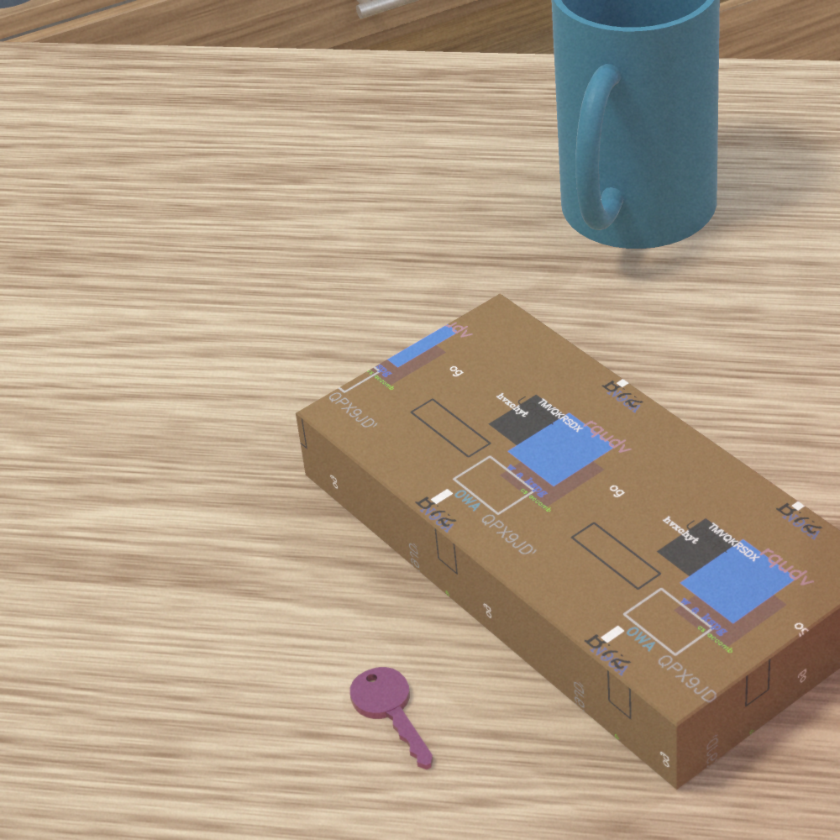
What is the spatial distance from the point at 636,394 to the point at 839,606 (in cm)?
13.3

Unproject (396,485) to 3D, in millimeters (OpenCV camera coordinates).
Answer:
(-9, 25, 823)

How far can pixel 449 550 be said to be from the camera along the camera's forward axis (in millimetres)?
805

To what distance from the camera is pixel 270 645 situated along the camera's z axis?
817 millimetres

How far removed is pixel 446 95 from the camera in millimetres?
1079

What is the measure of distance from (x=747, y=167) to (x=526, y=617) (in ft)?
1.059

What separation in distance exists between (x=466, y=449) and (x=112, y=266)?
0.797 feet

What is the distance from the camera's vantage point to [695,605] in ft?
2.514

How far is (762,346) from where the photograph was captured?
3.018 ft

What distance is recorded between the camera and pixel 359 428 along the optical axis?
2.785 ft

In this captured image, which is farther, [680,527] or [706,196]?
[706,196]

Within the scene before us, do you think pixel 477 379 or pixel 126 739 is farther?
pixel 477 379

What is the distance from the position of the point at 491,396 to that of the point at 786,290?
6.55 inches

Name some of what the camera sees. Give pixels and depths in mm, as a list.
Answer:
- box (587, 532): 797 mm

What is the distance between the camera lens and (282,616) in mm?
827

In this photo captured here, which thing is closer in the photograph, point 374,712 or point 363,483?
point 374,712

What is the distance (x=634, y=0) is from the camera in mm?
968

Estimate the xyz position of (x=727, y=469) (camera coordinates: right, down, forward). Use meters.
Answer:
(0.116, 0.019, 0.815)
